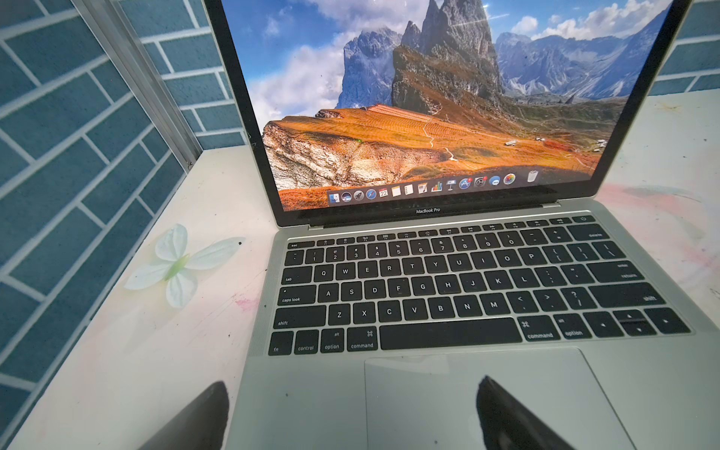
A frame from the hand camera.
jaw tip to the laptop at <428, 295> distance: 4 in
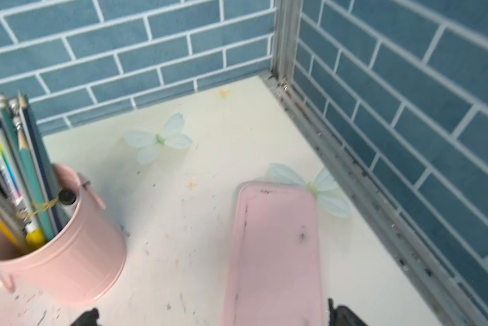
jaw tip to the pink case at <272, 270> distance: 7 in
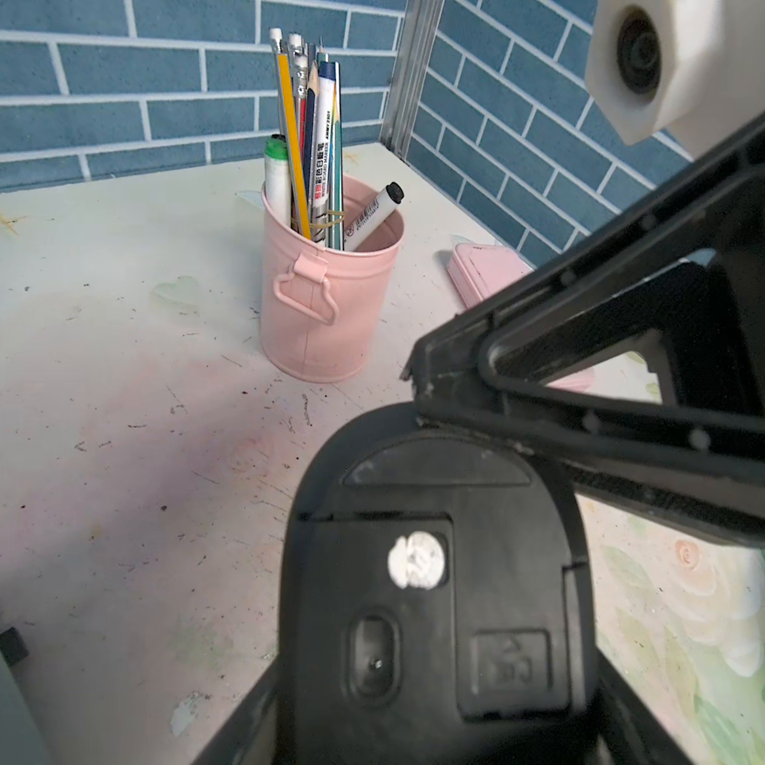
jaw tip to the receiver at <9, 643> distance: 9 in
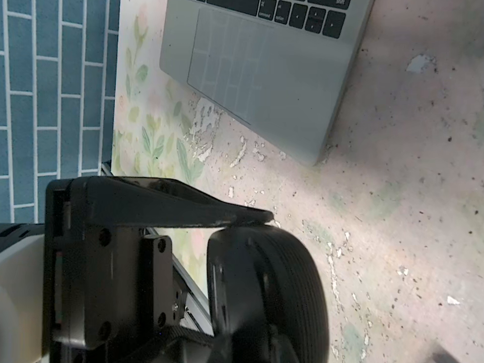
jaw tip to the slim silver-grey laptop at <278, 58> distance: 10 in
